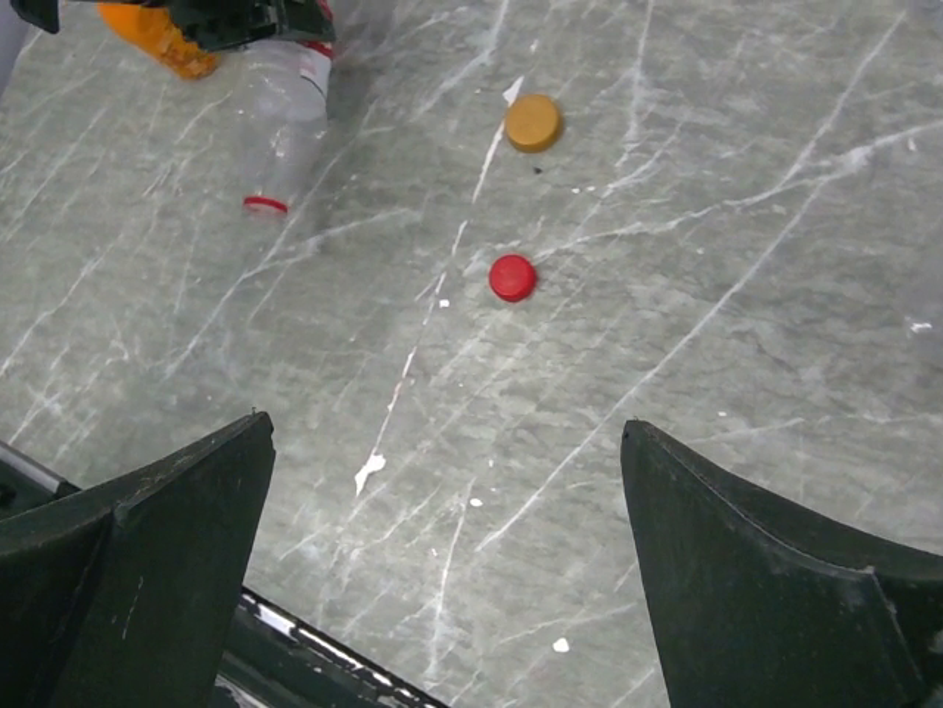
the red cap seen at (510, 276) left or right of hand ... Right.
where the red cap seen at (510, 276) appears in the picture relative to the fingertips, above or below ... Above.
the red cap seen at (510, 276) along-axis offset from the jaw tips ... 0.243 m.
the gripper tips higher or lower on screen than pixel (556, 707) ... Higher.
